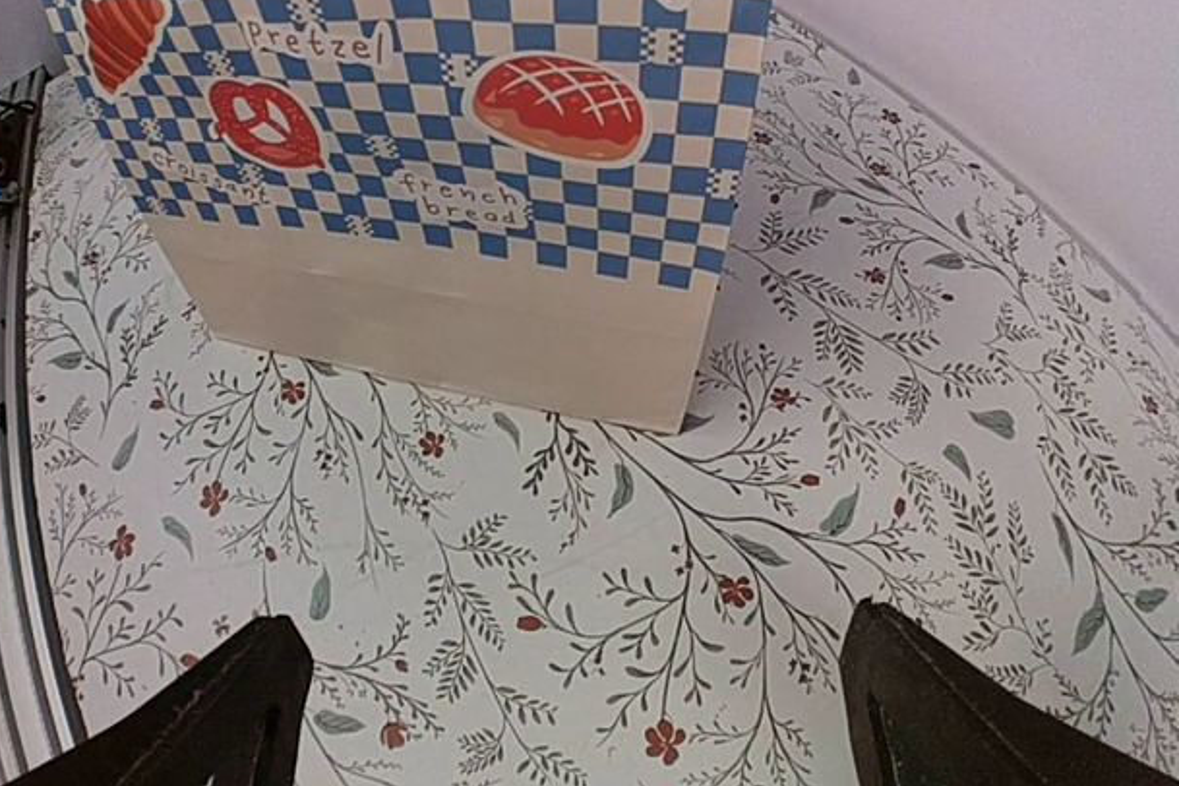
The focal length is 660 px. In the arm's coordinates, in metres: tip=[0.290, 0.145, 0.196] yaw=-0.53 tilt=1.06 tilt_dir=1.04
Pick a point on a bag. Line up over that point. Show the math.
Bag: pixel (424, 105)
Going straight down, the gripper lands at: (576, 705)
Error right in the image ≈ -0.042 m
Error up in the image ≈ 0.159 m
Image right, in the arm's axes = (cos(yaw), sin(yaw)) = (cos(-0.53), sin(-0.53)) = (0.863, -0.506)
Image up, in the arm's axes = (-sin(yaw), cos(yaw)) = (0.506, 0.863)
Move = error right * image right + error up * image up = -0.042 * (0.863, -0.506) + 0.159 * (0.506, 0.863) = (0.044, 0.158) m
New position = tip + move = (0.290, 0.145) + (0.044, 0.158) = (0.334, 0.303) m
Distance to move = sqrt(0.044^2 + 0.158^2) = 0.164 m
Lined up already (within 0.02 m)? 0.164 >= 0.02, so no
